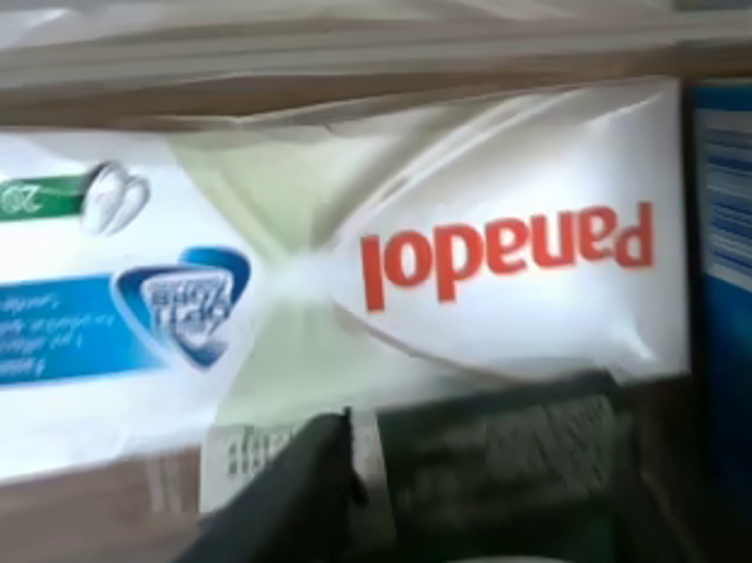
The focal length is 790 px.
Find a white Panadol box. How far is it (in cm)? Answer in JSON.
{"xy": [117, 281], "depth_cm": 12.4}
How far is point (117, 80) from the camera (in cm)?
13.8
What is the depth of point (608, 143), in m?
0.137
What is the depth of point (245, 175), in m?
0.127
